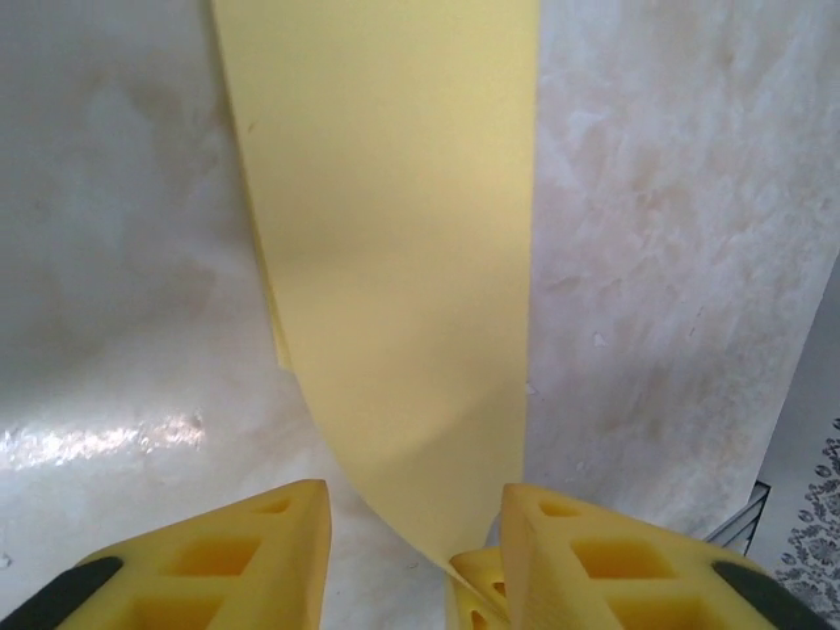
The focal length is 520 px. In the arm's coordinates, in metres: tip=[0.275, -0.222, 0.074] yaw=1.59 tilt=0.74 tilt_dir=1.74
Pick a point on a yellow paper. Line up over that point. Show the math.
Yellow paper: pixel (383, 112)
Where the gripper would land: (260, 388)
Gap right in the image ≈ 0.040 m
Gap up in the image ≈ 0.069 m
Image right, in the arm's axes = (cos(yaw), sin(yaw)) = (cos(1.59), sin(1.59)) = (-0.019, 1.000)
Image up, in the arm's axes = (-sin(yaw), cos(yaw)) = (-1.000, -0.019)
Move = gap right × image right + gap up × image up = 0.040 × (-0.019, 1.000) + 0.069 × (-1.000, -0.019) = (-0.070, 0.039) m
New position = tip + move = (0.275, -0.222) + (-0.070, 0.039) = (0.205, -0.183) m
Distance to move = √((-0.070)² + 0.039²) = 0.080 m
Lined up before the move (within 0.02 m)? 0.080 ≥ 0.02, so no
